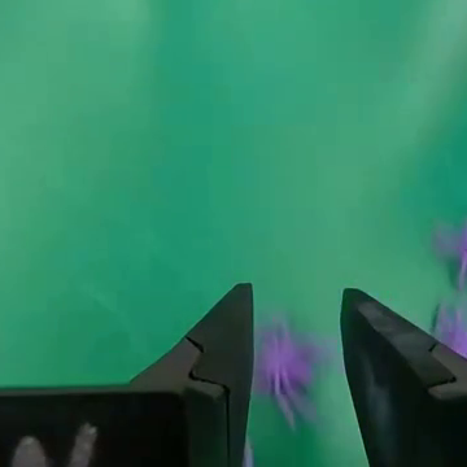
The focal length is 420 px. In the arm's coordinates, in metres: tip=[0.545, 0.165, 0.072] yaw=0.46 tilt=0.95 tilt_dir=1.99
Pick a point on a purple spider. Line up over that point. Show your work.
Purple spider: at (284, 363)
Going straight down, the gripper lands at: (279, 354)
Gap right in the image ≈ 0.002 m
Gap up in the image ≈ -0.003 m
Image right, in the arm's axes = (cos(yaw), sin(yaw)) = (cos(0.46), sin(0.46)) = (0.896, 0.444)
Image up, in the arm's axes = (-sin(yaw), cos(yaw)) = (-0.444, 0.896)
Move = gap right * image right + gap up * image up = 0.002 * (0.896, 0.444) + (-0.003) * (-0.444, 0.896) = (0.003, -0.002) m
Target = tip + move = (0.545, 0.165) + (0.003, -0.002) = (0.548, 0.163) m
Distance to move = sqrt(0.003^2 + (-0.002)^2) = 0.004 m
Already lined up (within 0.02 m)? 0.004 < 0.02, so yes
